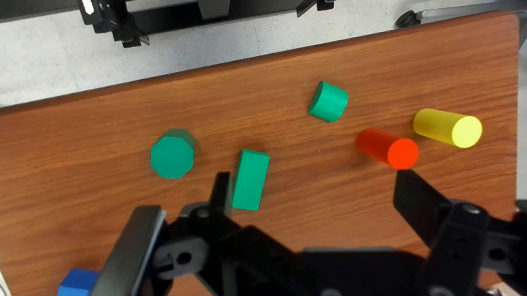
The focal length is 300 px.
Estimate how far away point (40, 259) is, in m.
0.33
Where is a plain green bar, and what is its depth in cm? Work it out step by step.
Location: (255, 159)
Edges: (245, 209), (256, 151)
Size in the image = √((256 - 245)² + (209 - 151)²) = 59 px
True size ≈ 6.4 cm
Depth = focal length × true size / size in the image = 300 × 6.4 / 59 = 32.5 cm
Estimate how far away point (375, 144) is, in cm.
30.9
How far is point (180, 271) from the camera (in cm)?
10.4
